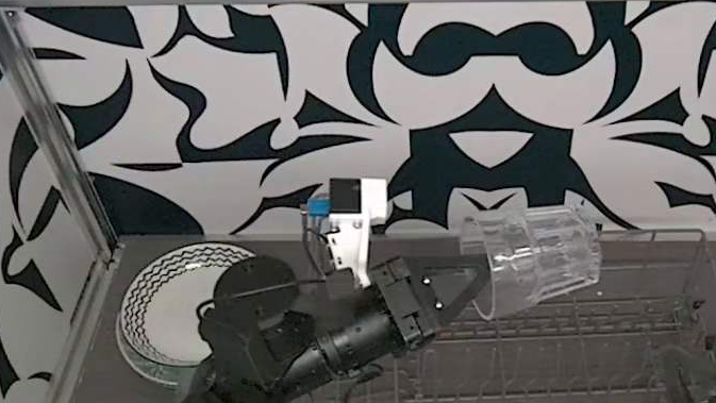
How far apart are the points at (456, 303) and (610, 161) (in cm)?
62.5
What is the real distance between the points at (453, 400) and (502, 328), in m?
0.12
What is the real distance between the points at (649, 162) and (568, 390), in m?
0.40
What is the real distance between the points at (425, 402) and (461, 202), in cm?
37.2
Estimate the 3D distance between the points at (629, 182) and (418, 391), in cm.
47.6
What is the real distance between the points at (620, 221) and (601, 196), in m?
0.06
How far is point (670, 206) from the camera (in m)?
1.24
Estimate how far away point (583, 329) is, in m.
1.06
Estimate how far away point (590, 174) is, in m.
1.20
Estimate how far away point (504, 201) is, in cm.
122.3
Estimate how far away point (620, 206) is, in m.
1.25
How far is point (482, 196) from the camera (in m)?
1.23
